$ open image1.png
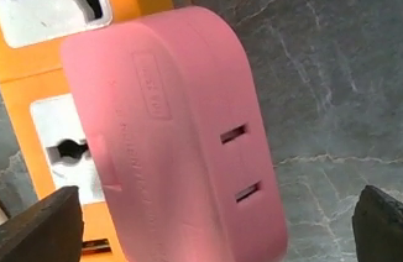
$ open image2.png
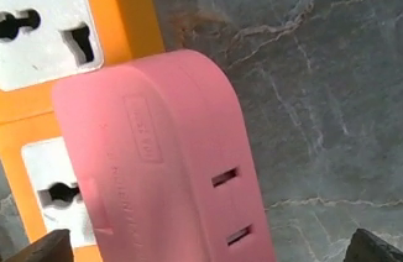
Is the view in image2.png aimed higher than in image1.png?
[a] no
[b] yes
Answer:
b
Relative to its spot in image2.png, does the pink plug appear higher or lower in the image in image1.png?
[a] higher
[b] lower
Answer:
a
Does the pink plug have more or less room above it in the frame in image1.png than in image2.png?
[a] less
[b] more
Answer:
a
